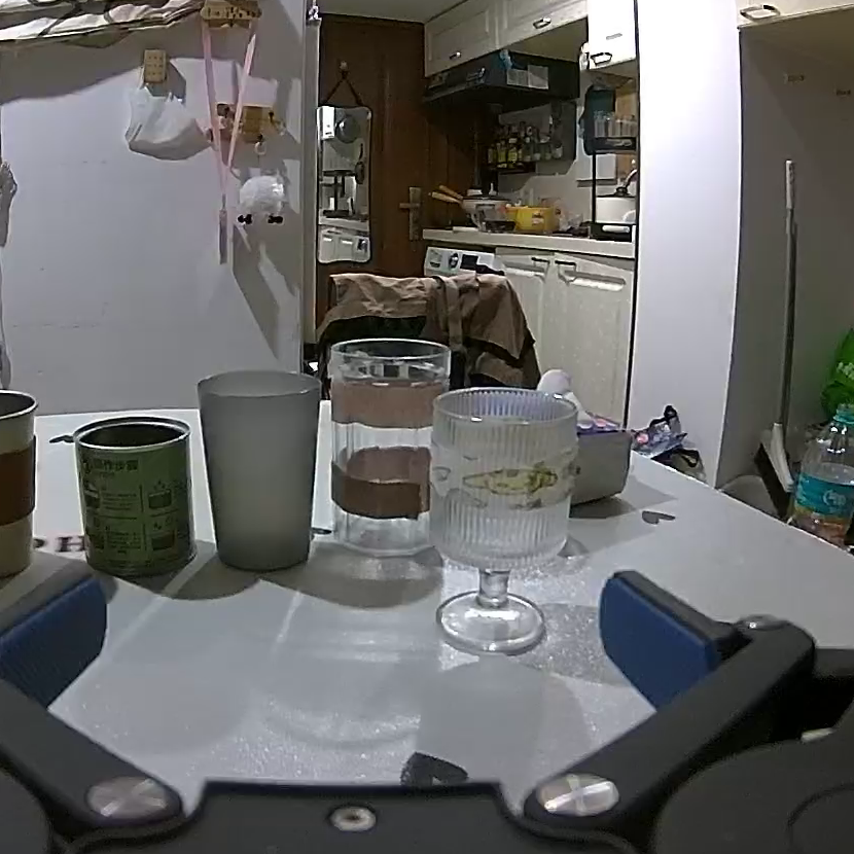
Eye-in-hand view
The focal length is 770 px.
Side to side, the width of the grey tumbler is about 64 mm.
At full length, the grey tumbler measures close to 124 mm.
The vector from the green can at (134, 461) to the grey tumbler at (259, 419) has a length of 78 mm.
